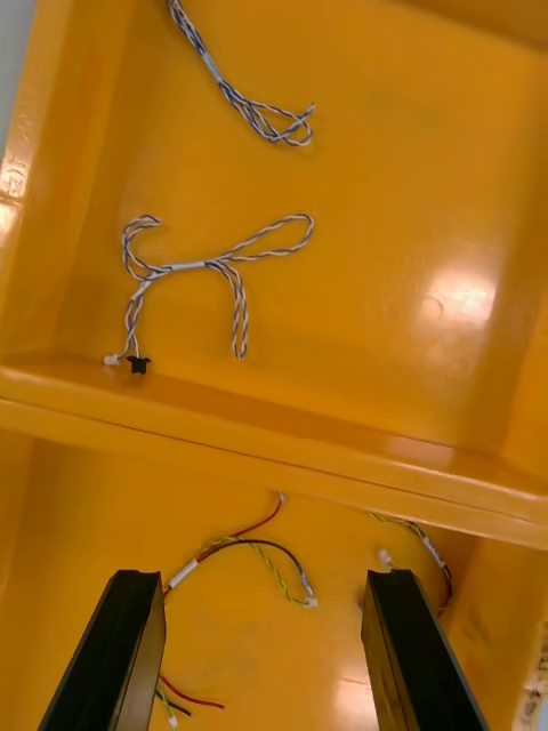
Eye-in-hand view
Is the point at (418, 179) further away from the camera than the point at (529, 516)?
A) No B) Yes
B) Yes

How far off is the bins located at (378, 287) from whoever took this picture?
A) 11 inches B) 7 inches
A) 11 inches

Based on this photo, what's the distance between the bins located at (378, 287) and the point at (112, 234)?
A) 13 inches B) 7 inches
B) 7 inches

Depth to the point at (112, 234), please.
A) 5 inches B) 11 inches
B) 11 inches

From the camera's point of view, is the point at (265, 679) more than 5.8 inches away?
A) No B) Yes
B) Yes

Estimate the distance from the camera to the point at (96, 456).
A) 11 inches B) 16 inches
A) 11 inches

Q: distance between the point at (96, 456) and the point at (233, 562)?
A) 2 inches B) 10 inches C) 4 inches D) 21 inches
C) 4 inches

